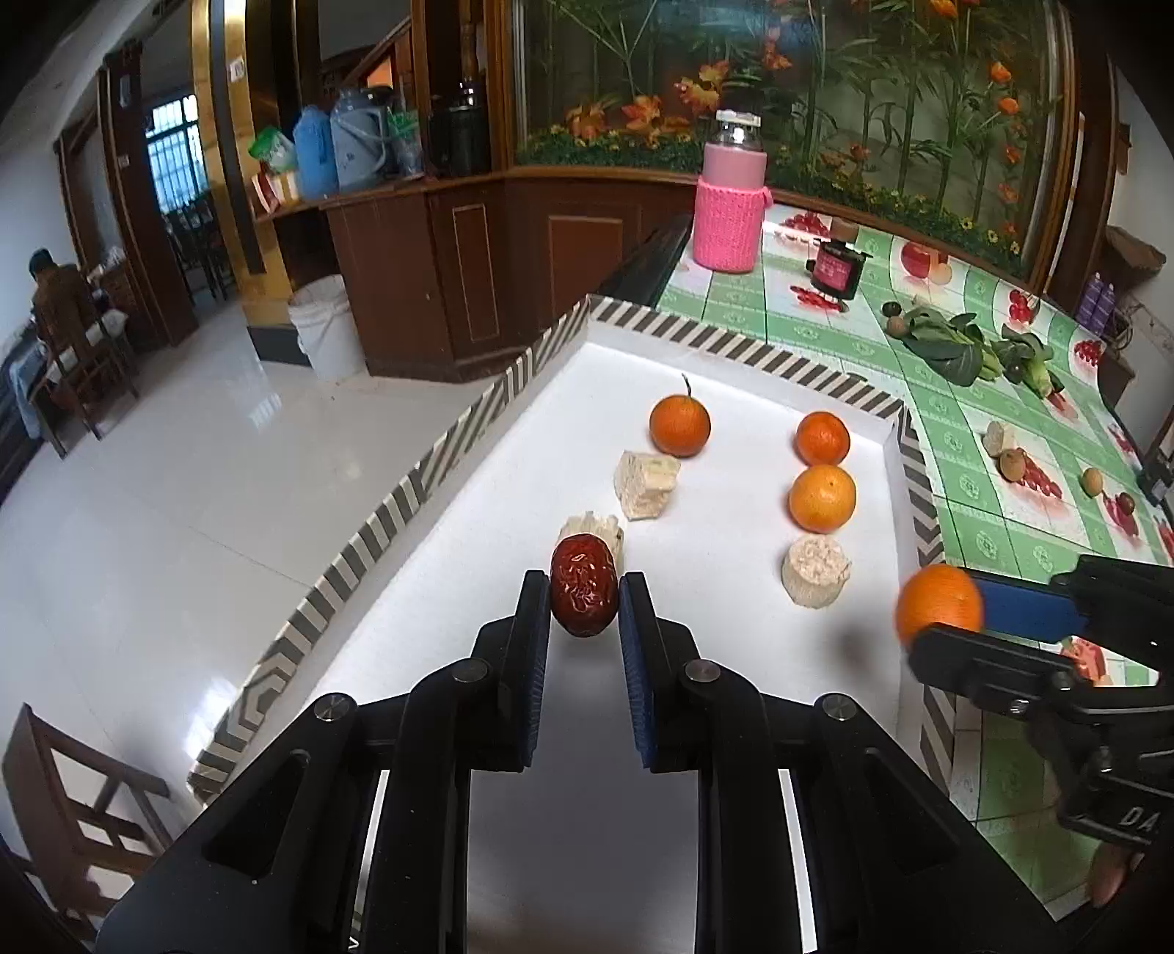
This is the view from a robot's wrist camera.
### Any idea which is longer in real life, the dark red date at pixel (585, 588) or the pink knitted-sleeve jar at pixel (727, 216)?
pink knitted-sleeve jar

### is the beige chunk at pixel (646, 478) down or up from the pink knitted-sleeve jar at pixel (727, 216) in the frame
down

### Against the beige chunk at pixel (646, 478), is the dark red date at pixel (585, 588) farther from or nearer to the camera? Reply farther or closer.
closer

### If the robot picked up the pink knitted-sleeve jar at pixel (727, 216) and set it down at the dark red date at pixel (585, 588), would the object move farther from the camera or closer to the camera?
closer

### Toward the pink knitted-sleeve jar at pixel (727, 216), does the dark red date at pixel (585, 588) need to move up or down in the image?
up

